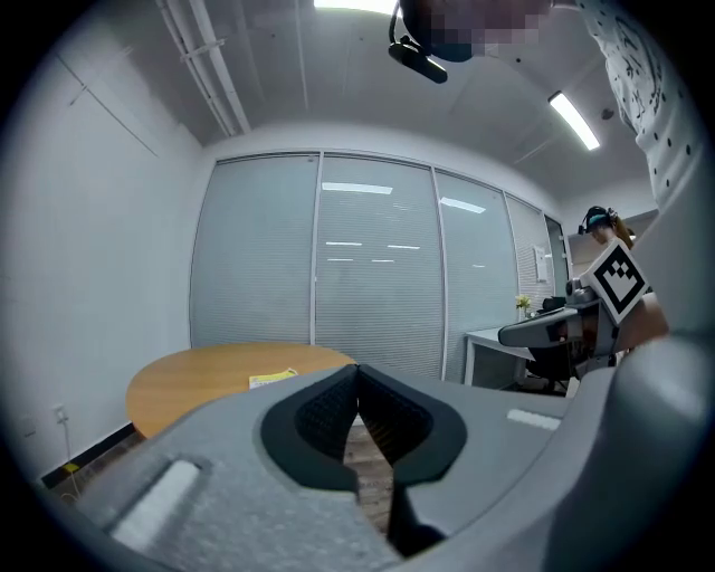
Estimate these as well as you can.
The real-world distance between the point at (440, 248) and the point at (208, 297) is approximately 206 centimeters.
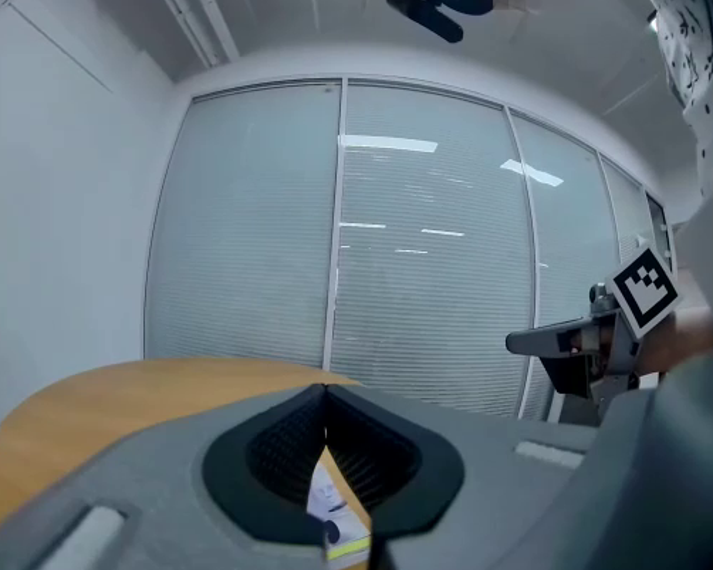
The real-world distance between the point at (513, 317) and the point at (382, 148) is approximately 114 centimeters.
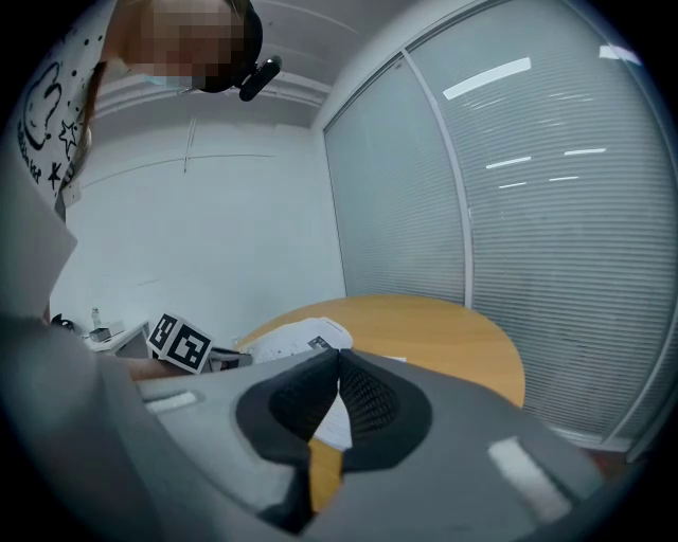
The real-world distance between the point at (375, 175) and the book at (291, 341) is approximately 115 centimeters.
